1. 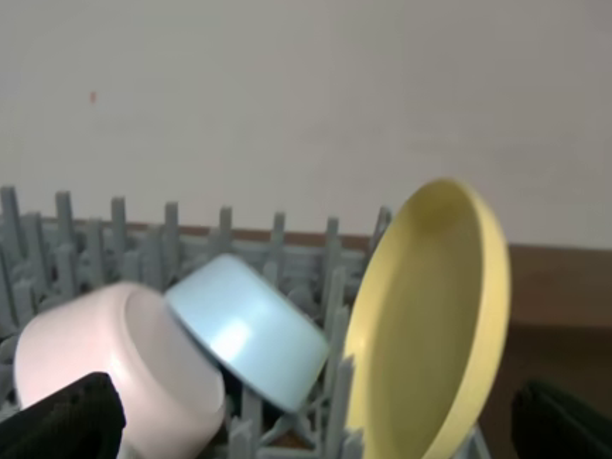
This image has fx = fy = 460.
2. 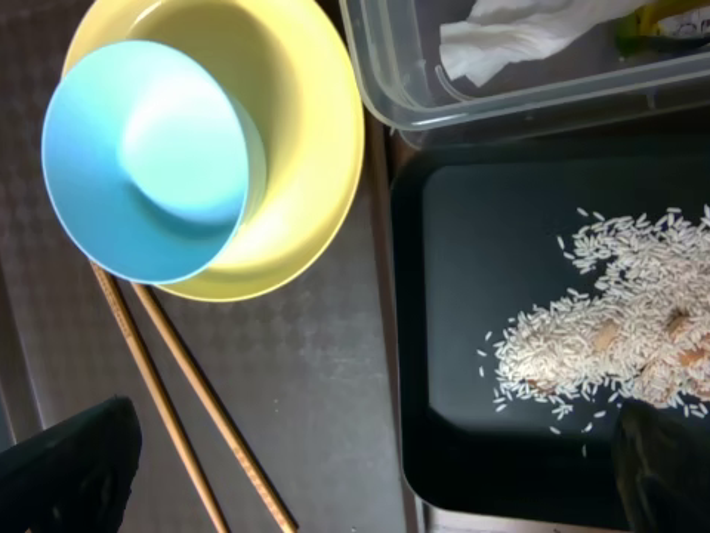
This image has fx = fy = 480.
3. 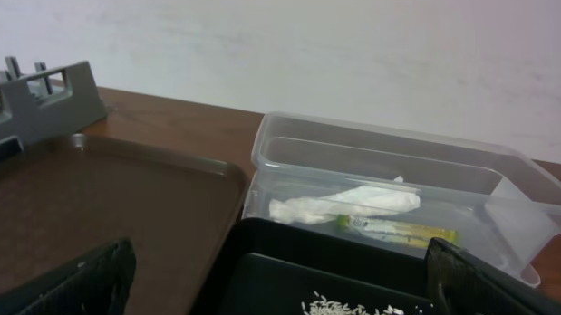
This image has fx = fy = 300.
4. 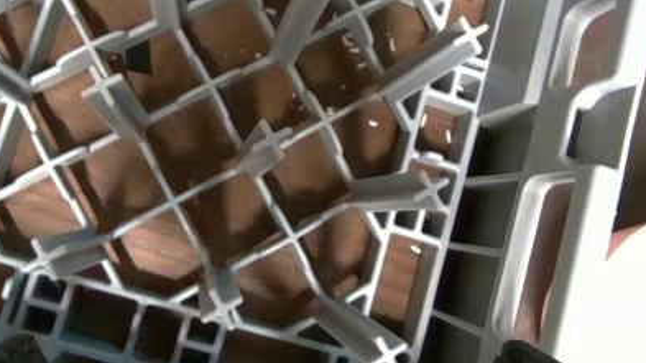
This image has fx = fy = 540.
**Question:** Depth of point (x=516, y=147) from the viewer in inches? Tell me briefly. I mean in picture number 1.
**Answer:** That's 24.4in.

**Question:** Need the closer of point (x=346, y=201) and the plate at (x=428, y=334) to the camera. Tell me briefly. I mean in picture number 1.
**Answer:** the plate at (x=428, y=334)

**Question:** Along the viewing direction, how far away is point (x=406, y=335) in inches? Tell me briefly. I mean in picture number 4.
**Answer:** Looks like 10.2in.

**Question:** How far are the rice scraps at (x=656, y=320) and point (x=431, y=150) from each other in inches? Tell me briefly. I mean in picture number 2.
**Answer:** About 5.6in apart.

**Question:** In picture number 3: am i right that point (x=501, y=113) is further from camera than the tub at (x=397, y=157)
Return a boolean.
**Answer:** True

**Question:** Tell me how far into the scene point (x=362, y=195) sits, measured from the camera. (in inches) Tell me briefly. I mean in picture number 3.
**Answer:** That's 10.9in.

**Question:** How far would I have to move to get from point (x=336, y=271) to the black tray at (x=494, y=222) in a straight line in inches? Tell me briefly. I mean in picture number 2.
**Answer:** About 3.7in apart.

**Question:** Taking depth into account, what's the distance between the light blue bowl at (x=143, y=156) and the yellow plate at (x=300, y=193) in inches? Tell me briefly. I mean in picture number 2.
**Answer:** Estimated: 4.0in.

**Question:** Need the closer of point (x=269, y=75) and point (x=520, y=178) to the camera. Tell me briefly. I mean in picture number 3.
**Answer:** Point (x=520, y=178) is nearer.

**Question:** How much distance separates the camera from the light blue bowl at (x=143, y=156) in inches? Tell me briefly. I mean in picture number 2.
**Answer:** 11.5in or so.

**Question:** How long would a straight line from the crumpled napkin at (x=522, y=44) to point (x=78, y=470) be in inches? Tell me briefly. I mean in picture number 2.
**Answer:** Close to 8.7in.

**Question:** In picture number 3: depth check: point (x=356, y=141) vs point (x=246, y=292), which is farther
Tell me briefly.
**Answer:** Point (x=356, y=141), by depth.

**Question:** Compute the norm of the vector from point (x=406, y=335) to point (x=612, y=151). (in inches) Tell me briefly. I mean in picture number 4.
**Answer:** Just about 4.9in.

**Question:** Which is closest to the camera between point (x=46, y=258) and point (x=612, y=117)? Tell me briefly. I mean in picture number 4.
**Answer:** The closer one is point (x=46, y=258).

